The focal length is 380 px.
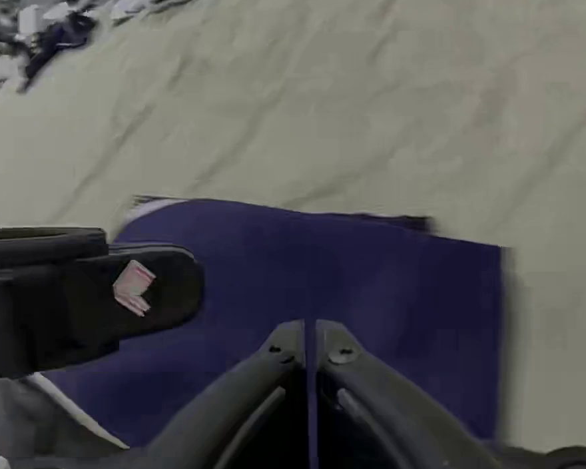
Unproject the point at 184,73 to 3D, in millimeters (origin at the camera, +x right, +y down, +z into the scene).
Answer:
(-175, -248, 545)

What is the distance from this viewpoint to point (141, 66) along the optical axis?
622 millimetres

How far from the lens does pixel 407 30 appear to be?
419mm

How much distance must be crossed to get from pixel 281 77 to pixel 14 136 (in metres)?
0.676

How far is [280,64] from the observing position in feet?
1.532

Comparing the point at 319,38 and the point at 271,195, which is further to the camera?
the point at 319,38

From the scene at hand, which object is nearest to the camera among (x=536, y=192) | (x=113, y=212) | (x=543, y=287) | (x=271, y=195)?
(x=543, y=287)

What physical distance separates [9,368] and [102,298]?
4.6cm

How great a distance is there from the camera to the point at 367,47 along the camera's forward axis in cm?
42.5

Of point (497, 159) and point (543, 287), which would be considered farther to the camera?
point (497, 159)

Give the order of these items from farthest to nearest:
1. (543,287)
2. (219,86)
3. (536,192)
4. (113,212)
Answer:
1. (219,86)
2. (113,212)
3. (536,192)
4. (543,287)

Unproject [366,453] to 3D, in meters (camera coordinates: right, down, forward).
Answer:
(0.015, 0.048, 0.073)

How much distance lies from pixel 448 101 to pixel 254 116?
21.8 centimetres

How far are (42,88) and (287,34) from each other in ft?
2.396

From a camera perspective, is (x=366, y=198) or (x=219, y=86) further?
(x=219, y=86)

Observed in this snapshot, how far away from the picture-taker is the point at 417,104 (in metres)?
0.349

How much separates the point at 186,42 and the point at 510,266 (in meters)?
0.632

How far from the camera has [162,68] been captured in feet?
1.916

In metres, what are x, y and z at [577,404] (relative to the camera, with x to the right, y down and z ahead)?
(0.170, 0.115, 0.178)

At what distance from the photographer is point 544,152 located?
10.68 inches

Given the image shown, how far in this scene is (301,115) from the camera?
1.305 ft

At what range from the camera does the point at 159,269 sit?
154mm
